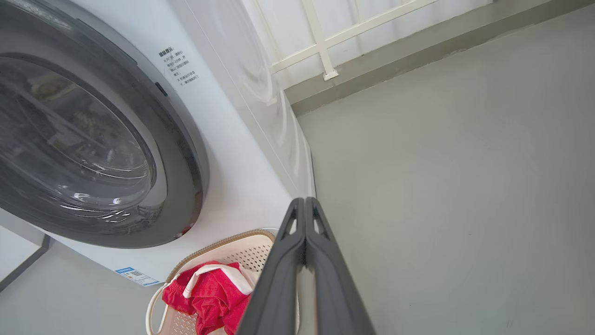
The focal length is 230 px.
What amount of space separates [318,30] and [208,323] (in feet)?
3.591

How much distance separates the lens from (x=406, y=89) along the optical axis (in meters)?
0.902

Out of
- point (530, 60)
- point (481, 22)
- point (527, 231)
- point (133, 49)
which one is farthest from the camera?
point (481, 22)

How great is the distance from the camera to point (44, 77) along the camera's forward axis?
308 mm

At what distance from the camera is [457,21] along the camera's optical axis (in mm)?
1008

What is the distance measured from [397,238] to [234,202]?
0.362m

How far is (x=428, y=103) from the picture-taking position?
782mm

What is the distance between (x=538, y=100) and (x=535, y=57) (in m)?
0.253

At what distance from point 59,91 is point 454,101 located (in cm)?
97.4

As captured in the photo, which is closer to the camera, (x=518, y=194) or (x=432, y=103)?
(x=518, y=194)

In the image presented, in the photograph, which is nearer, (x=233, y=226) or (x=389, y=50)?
(x=233, y=226)

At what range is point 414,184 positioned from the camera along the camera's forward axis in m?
0.578

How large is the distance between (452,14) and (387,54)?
1.286 ft

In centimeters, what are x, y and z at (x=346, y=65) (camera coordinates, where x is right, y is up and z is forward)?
(25.7, 51.3, 116.5)

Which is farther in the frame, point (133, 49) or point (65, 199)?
point (65, 199)

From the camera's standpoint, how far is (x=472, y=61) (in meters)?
0.843

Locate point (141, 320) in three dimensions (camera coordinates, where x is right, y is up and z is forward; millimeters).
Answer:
(-444, -446, 630)

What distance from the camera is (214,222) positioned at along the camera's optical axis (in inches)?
19.87

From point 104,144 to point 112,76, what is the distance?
23.8 cm

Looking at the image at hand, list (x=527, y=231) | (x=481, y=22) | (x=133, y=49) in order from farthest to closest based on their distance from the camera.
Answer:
(x=481, y=22) > (x=527, y=231) > (x=133, y=49)

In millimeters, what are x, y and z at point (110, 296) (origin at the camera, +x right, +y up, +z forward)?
(-650, -459, 768)

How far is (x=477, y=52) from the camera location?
34.52 inches

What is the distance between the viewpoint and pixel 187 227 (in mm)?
440
